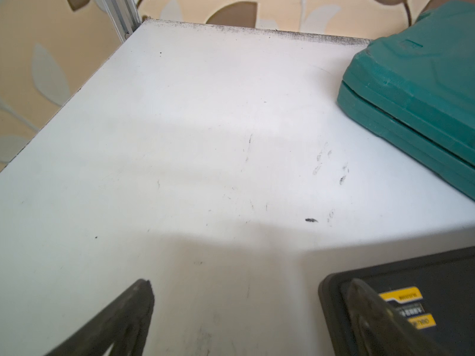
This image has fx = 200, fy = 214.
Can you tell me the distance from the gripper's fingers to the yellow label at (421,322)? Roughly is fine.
0.09 metres

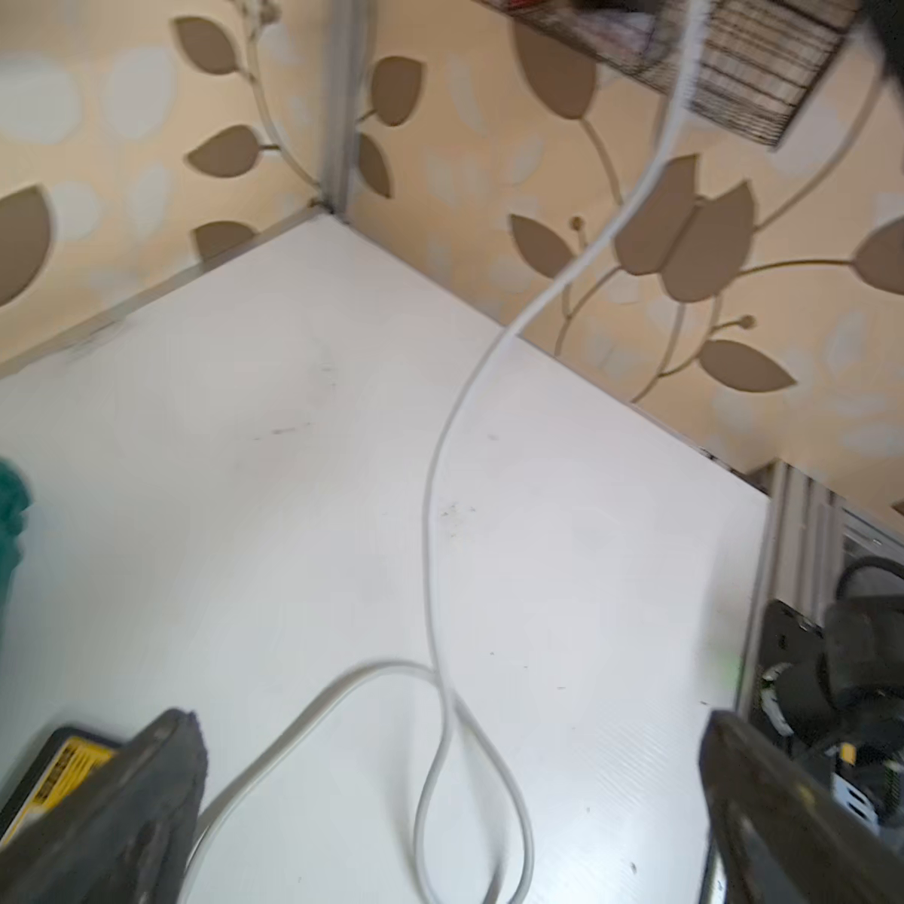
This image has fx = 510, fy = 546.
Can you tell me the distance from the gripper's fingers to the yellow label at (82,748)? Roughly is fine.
0.33 metres

